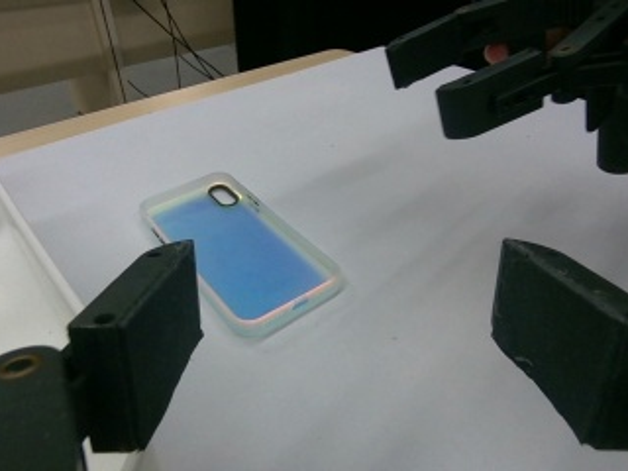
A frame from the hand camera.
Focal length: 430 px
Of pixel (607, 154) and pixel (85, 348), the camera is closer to pixel (85, 348).
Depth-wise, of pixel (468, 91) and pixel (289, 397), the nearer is pixel (468, 91).
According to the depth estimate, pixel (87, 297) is 242 mm from the camera.
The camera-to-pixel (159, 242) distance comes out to 285 mm.
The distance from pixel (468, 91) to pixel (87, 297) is 224 mm.
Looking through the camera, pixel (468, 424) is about 191 mm away.
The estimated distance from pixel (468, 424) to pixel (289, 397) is 82 mm.
